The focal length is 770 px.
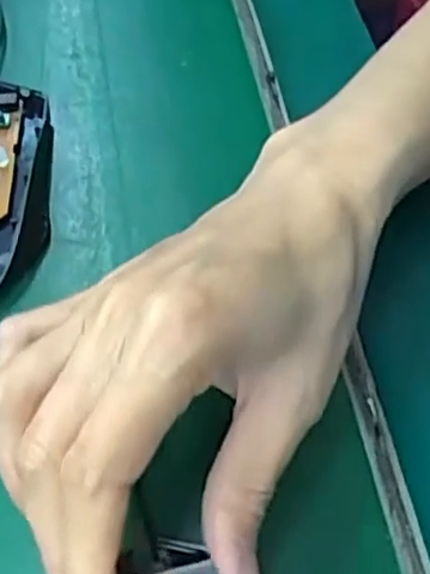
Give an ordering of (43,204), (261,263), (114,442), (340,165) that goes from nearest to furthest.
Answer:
(114,442), (261,263), (340,165), (43,204)

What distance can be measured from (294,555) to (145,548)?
0.047m

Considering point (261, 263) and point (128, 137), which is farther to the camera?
point (128, 137)

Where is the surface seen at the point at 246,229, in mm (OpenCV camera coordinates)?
(9, -17, 224)

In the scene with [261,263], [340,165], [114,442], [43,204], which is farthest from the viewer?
[43,204]

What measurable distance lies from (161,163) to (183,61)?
0.207 ft

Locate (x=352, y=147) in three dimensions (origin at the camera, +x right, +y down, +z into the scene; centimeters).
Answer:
(4.4, -4.4, 24.5)

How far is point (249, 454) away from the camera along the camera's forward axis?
218 mm

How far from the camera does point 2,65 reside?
0.347 m

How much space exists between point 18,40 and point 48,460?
23.3cm

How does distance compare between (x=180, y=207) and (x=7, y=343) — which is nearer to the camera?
(x=7, y=343)

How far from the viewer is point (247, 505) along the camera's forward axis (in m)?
0.218

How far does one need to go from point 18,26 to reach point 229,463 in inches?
9.83

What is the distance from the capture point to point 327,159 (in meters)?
0.242

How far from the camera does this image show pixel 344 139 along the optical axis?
24.6cm

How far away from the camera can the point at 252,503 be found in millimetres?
218

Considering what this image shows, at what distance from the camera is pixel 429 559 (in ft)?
0.832

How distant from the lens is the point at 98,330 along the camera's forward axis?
0.209m

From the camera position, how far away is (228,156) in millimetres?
336

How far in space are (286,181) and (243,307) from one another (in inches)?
2.07

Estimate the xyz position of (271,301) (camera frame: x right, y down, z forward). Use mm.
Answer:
(15, 4, 210)

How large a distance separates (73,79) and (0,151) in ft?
0.182

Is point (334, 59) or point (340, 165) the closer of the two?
point (340, 165)
